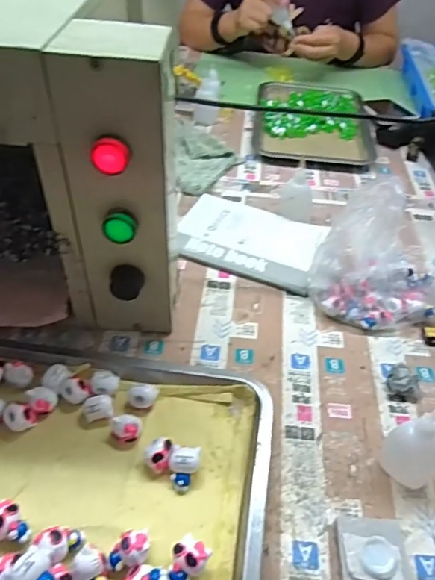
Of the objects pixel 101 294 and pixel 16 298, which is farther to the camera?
pixel 16 298

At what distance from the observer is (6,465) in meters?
0.409

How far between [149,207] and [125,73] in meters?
0.110

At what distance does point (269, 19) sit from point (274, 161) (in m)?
0.340

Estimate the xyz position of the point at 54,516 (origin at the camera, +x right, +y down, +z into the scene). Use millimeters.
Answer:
(-124, 173, 374)

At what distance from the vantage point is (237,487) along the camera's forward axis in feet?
1.303

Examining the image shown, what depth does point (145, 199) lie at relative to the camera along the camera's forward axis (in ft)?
1.351

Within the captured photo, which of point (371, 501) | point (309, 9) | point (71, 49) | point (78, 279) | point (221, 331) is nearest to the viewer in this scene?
point (71, 49)

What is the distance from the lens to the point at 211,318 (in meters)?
0.538

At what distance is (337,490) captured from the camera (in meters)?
0.403

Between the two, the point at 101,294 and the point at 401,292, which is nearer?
the point at 101,294

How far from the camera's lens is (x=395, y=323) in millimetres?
533

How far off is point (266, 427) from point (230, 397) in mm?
49

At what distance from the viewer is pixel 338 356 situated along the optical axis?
0.509 m

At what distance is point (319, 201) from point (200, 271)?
236mm

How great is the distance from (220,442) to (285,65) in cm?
91.2

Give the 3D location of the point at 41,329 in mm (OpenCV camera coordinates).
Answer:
(-184, 41, 517)

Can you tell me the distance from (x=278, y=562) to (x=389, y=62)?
1070mm

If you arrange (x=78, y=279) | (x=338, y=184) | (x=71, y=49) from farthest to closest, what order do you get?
1. (x=338, y=184)
2. (x=78, y=279)
3. (x=71, y=49)

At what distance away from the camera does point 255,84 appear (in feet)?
3.249

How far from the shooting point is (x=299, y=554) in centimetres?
36.2

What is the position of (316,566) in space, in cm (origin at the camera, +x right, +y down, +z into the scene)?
(7.4, 20.7, 35.7)
